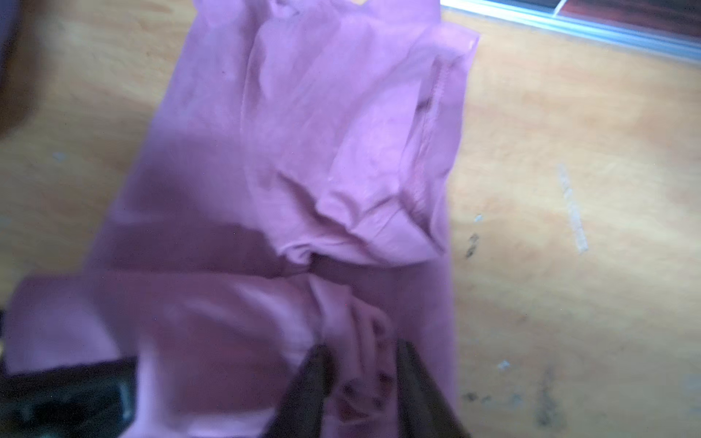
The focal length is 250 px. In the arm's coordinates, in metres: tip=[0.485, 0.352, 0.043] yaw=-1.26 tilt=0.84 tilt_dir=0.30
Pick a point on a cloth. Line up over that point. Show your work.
Cloth: at (271, 241)
Where the gripper would land: (353, 357)
Offset right in the image ~ -0.041 m
Offset up in the image ~ 0.046 m
Image right, in the arm's axes = (cos(yaw), sin(yaw)) = (cos(-1.26), sin(-1.26)) = (0.306, -0.952)
Image up, in the arm's axes = (-sin(yaw), cos(yaw)) = (0.952, 0.306)
Move = offset right * image right + offset up * image up = -0.041 * (0.306, -0.952) + 0.046 * (0.952, 0.306) = (0.031, 0.053) m
Target = tip + move = (0.485, 0.352) + (0.031, 0.053) = (0.516, 0.405) m
Distance to move = sqrt(0.031**2 + 0.053**2) = 0.061 m
Lined up before the move (within 0.02 m)? 0.061 >= 0.02, so no
